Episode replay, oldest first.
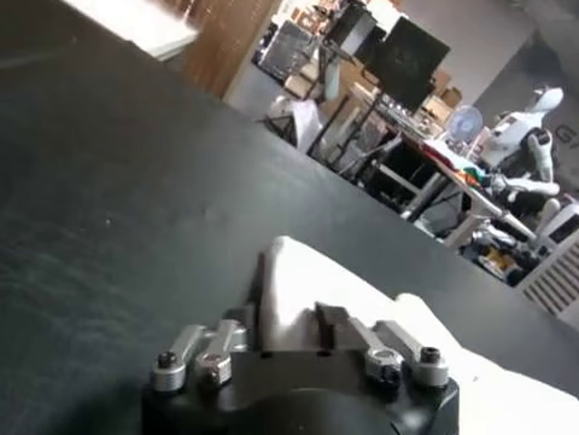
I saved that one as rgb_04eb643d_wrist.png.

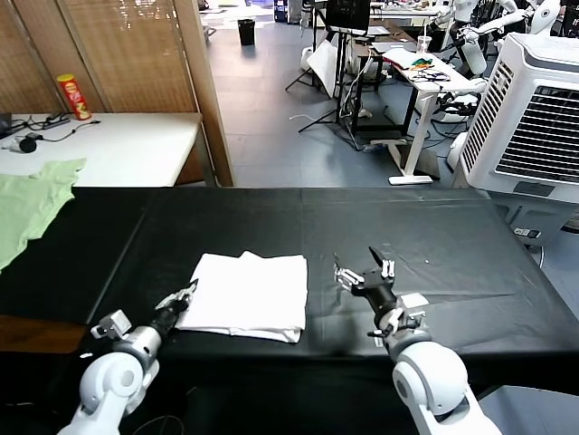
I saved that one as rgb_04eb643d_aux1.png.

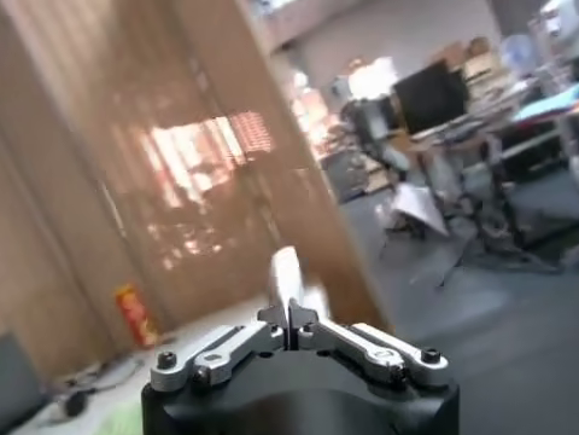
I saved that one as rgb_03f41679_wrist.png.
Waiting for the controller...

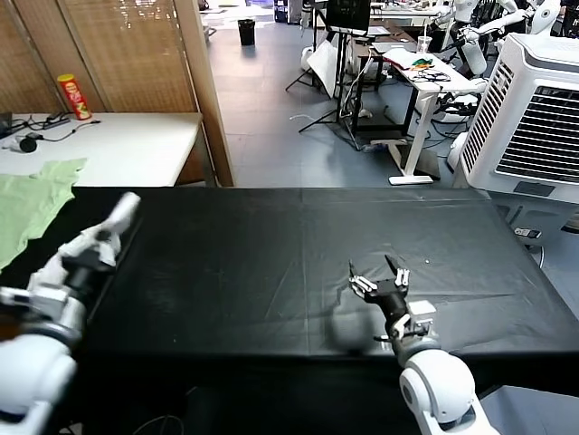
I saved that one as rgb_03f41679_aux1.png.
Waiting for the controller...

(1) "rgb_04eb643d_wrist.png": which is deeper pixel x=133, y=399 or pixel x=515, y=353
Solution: pixel x=515, y=353
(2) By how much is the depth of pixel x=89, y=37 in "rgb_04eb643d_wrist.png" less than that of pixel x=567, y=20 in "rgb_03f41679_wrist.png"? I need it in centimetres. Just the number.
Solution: 200.0
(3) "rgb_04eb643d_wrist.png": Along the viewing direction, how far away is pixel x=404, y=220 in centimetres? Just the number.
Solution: 62.6
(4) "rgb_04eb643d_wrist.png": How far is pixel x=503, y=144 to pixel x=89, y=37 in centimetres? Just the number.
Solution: 287.0
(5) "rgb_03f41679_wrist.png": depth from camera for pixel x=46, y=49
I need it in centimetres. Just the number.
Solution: 123.8
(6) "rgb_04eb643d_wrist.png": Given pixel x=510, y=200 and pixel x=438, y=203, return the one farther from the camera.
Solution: pixel x=438, y=203
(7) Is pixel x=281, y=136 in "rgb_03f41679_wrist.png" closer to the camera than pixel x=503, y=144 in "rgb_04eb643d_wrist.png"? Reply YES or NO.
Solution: YES
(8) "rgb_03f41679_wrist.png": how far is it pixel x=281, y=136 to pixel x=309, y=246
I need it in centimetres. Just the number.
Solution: 35.0
